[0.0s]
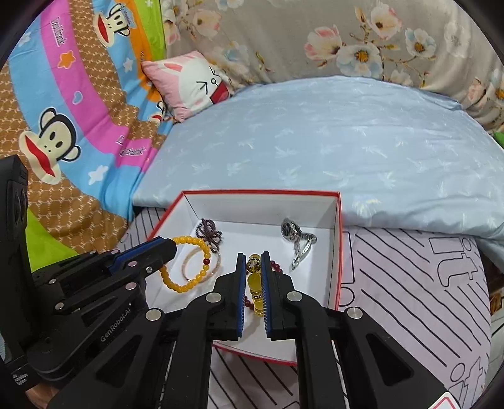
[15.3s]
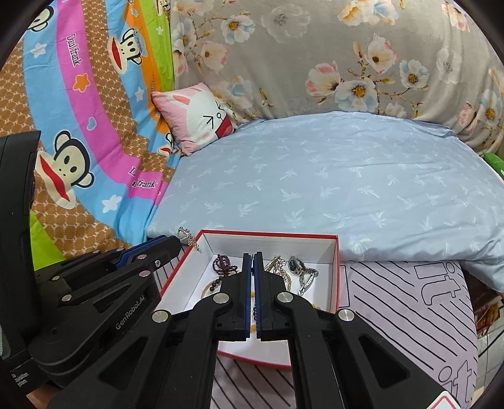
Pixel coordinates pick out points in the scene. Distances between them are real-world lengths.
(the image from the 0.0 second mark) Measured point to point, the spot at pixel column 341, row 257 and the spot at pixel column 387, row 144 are 12.0 inches apart.
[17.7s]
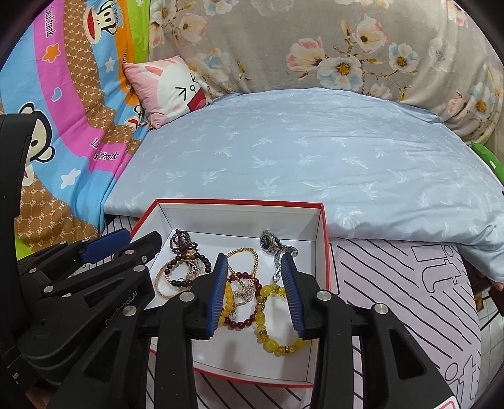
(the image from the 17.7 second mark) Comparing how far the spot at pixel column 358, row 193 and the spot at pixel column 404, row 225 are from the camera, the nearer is the spot at pixel column 404, row 225.
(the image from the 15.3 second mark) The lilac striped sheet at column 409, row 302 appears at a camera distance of 7.5 inches.
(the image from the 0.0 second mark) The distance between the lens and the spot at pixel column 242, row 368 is 6.0 inches.
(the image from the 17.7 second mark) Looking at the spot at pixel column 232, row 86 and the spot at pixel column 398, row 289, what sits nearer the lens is the spot at pixel column 398, row 289.
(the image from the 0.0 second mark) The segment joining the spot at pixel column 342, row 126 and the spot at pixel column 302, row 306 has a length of 17.1 inches.
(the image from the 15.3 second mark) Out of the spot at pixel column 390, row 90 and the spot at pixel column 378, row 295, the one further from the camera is the spot at pixel column 390, row 90.
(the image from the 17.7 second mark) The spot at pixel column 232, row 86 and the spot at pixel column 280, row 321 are 39.0 inches apart.
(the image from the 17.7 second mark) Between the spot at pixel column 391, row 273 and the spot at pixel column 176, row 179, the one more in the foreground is the spot at pixel column 391, row 273.
